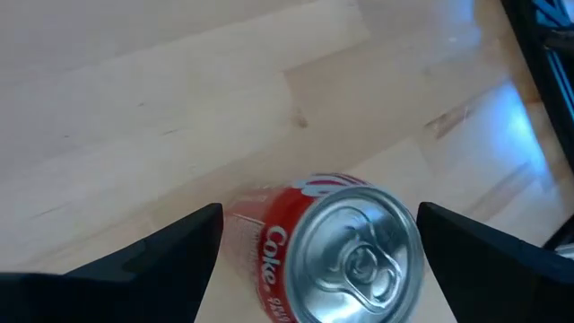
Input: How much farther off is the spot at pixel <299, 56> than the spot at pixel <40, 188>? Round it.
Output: 0.07 m.
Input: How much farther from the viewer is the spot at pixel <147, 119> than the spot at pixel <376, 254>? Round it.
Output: 0.08 m.
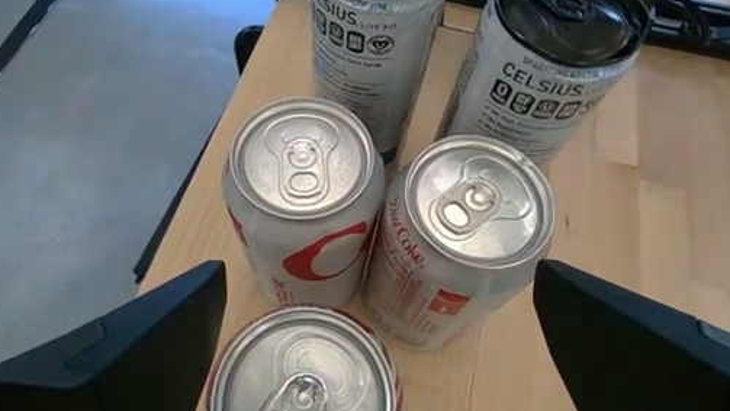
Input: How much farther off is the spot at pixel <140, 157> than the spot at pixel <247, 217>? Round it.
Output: 1.23 m.
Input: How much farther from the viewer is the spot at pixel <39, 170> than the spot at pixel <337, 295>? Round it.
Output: 1.11 m.
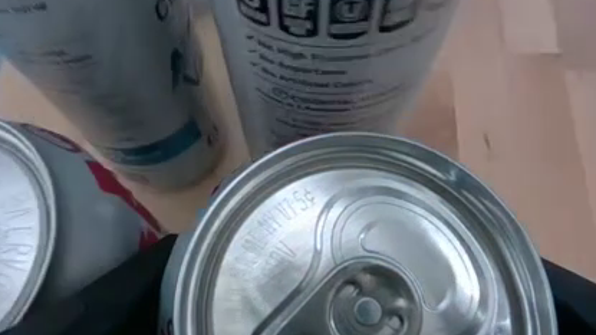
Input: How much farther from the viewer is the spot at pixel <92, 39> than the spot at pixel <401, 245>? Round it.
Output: 0.03 m.
